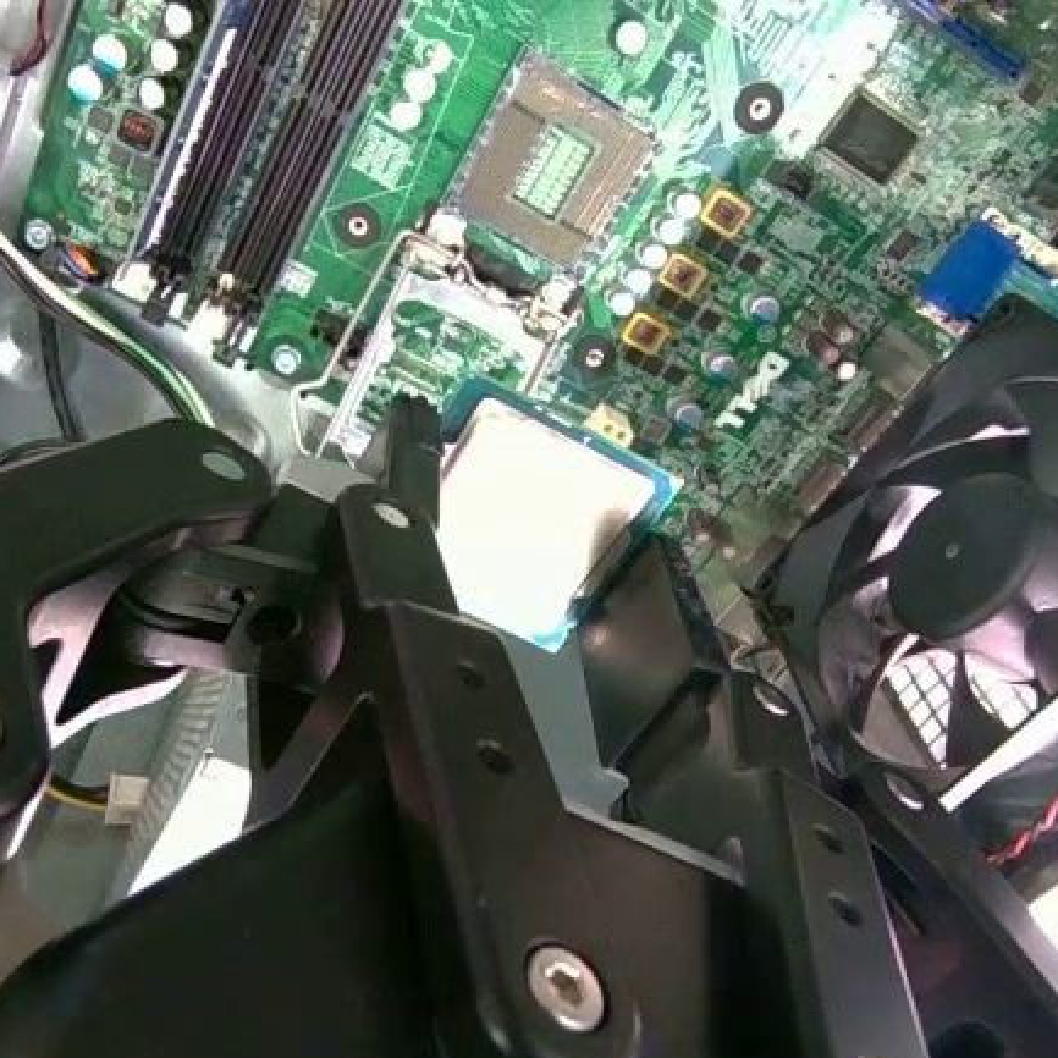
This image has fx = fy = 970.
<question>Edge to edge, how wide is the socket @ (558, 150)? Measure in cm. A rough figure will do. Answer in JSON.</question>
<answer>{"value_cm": 4}</answer>
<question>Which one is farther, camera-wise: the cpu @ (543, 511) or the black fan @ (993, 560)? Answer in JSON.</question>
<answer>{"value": "black fan"}</answer>
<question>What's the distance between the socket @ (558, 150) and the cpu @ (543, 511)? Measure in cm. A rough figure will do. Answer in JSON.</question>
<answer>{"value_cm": 14}</answer>
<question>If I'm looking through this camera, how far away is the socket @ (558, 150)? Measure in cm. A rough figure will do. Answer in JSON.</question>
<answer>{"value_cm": 24}</answer>
